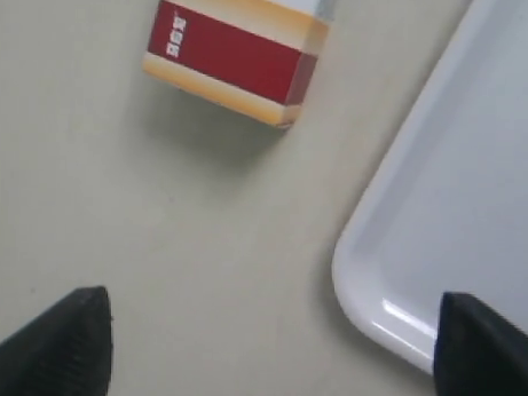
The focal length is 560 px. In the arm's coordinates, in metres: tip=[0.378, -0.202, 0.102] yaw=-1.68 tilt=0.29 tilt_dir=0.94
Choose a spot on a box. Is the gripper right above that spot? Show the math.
Box: pixel (244, 16)
Spot straight below the gripper: (350, 196)
Gap right in the picture ≈ -0.038 m
Gap up in the picture ≈ 0.071 m
Picture right, in the arm's axes = (cos(yaw), sin(yaw)) = (cos(-1.68), sin(-1.68)) = (-0.109, -0.994)
Picture up, in the arm's axes = (-sin(yaw), cos(yaw)) = (0.994, -0.109)
Move = gap right · picture right + gap up · picture up = -0.038 · (-0.109, -0.994) + 0.071 · (0.994, -0.109) = (0.075, 0.030) m
Goal = tip + move = (0.378, -0.202) + (0.075, 0.030) = (0.453, -0.172) m
Length of the move = √(0.075² + 0.030²) = 0.081 m
Lined up (within 0.02 m)? 0.081 ≥ 0.02, so no
